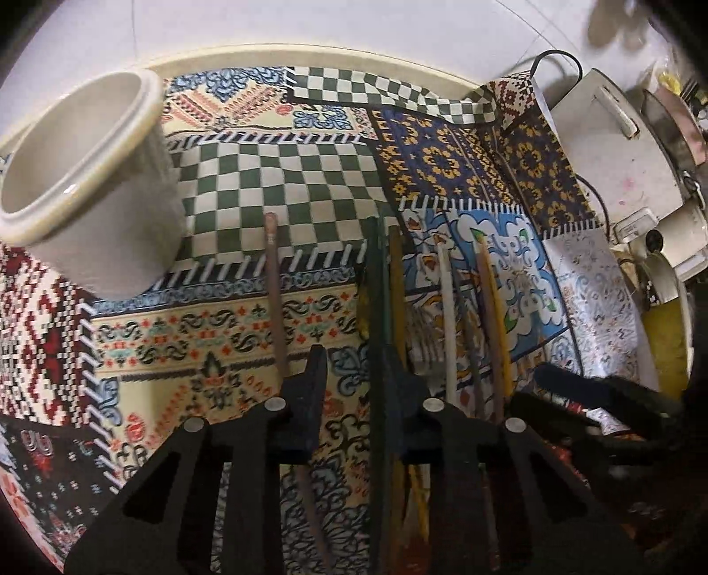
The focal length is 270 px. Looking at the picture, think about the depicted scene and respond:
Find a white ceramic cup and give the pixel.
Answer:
(89,186)

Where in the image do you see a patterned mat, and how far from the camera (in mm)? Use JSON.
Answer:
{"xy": [275, 186], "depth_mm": 161}

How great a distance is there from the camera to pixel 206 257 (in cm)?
13.3

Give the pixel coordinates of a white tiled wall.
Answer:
(309, 26)

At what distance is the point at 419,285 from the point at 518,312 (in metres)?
0.10

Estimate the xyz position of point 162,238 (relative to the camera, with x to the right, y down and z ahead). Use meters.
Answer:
(-0.094, -0.023, 0.107)

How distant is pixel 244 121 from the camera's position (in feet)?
0.57

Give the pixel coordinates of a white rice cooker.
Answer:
[610,146]

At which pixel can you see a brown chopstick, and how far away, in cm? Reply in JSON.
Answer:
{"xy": [275, 288], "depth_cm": 14.0}

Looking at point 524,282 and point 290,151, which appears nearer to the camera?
point 290,151

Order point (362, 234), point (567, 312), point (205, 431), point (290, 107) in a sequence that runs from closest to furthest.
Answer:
1. point (205, 431)
2. point (362, 234)
3. point (290, 107)
4. point (567, 312)

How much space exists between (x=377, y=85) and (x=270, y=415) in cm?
29.5

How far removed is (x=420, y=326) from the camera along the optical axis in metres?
0.16

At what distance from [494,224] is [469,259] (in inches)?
2.34

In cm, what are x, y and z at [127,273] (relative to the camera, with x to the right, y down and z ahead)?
(-10.7, -0.6, 9.5)

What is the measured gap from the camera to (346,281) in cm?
15.4

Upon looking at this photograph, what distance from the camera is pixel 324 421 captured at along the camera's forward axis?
12.5cm

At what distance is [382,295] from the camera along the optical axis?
0.455ft

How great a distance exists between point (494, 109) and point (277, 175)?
26.3 centimetres

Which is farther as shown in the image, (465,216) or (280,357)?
(465,216)

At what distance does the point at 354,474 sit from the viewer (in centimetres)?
11.9

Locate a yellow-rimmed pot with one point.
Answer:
(664,322)

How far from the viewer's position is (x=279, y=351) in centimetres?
13.0
